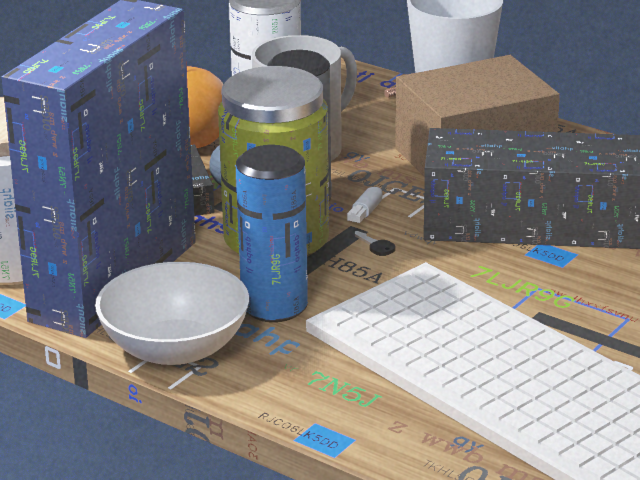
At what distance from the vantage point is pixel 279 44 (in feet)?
5.73

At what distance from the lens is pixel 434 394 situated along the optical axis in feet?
4.55

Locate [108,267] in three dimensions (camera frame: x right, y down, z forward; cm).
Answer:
(-16.5, 2.1, 148.7)

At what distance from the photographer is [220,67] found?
3.66 metres

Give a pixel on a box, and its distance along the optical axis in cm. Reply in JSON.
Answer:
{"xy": [100, 159], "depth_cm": 144.1}

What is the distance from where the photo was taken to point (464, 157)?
1587mm

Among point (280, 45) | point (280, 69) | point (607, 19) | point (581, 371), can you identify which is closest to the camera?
point (581, 371)

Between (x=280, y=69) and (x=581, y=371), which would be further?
(x=280, y=69)

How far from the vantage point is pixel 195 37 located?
3.79 meters

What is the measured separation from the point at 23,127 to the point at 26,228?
0.288 feet

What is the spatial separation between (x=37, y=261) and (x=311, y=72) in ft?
0.95

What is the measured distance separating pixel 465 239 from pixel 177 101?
10.72 inches

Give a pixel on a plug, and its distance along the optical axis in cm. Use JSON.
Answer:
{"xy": [365, 204], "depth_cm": 163.5}

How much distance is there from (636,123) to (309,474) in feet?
7.17

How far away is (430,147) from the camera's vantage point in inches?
63.14

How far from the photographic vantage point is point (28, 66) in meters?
1.41

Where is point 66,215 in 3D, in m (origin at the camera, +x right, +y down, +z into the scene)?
(-0.191, -0.018, 1.430)

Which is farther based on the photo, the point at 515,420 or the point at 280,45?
the point at 280,45

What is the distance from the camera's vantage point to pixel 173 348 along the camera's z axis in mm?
1405
